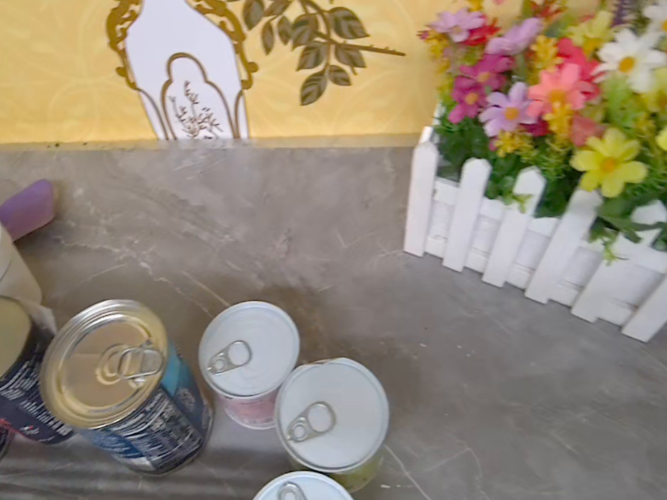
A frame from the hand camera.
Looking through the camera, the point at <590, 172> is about 31 cm away.
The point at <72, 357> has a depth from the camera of 29 cm.
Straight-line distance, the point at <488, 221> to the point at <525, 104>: 10 cm.
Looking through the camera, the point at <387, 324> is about 43 cm away.
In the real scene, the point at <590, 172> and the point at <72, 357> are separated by 33 cm, point to point.
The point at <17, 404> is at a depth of 30 cm.
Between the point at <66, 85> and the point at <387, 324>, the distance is 46 cm.
